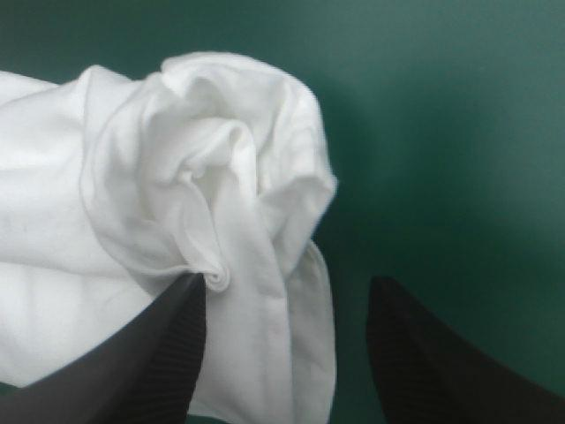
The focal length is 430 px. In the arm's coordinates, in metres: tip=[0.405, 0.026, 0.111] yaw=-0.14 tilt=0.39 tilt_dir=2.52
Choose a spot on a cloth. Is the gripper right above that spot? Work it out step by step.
Cloth: at (192, 167)
Spot straight below the gripper: (286, 306)
Offset right in the image ≈ -0.025 m
Offset up in the image ≈ 0.038 m
Image right, in the arm's axes = (cos(yaw), sin(yaw)) = (cos(-0.14), sin(-0.14)) = (0.990, -0.140)
Image up, in the arm's axes = (-sin(yaw), cos(yaw)) = (0.140, 0.990)
Move = offset right × image right + offset up × image up = -0.025 × (0.990, -0.140) + 0.038 × (0.140, 0.990) = (-0.019, 0.041) m
New position = tip + move = (0.405, 0.026) + (-0.019, 0.041) = (0.386, 0.067) m
Length of the move = √((-0.019)² + 0.041²) = 0.045 m
Lined up (within 0.02 m)? 0.045 ≥ 0.02, so no
